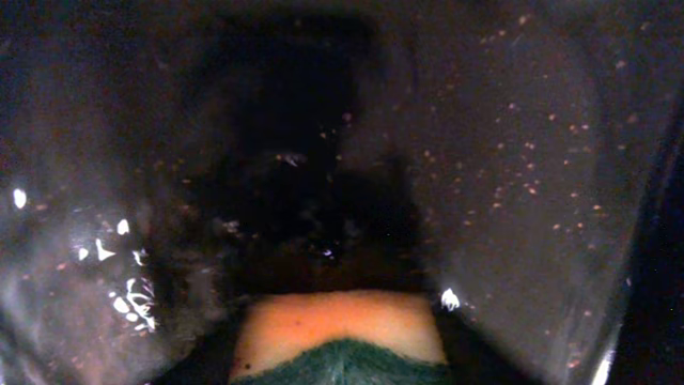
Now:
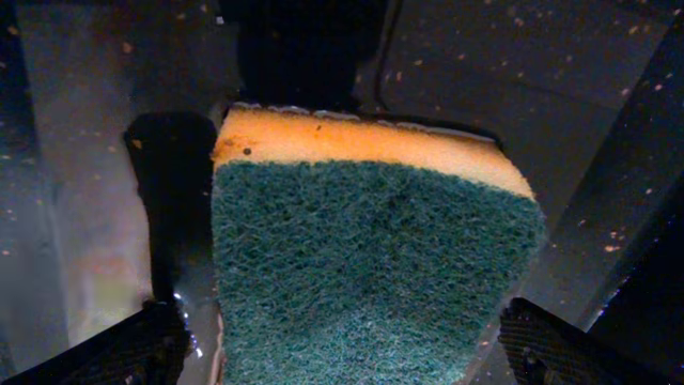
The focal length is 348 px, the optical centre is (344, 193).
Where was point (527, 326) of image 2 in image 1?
on the gripper
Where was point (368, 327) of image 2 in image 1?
out of view
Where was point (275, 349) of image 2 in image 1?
out of view
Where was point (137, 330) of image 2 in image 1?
on the gripper
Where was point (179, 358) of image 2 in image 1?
on the gripper
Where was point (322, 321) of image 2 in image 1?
out of view
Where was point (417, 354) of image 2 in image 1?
out of view
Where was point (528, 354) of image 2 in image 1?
on the gripper
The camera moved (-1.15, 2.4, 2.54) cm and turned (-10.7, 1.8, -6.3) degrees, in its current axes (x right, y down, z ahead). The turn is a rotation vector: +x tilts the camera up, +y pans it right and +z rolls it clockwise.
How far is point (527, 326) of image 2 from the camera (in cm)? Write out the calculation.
Match in image 1: it moves with the camera, so can't triangulate
Depth ≈ 8.2 cm
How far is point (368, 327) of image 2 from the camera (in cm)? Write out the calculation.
Match in image 1: out of view, so can't triangulate
Depth ≈ 7.8 cm
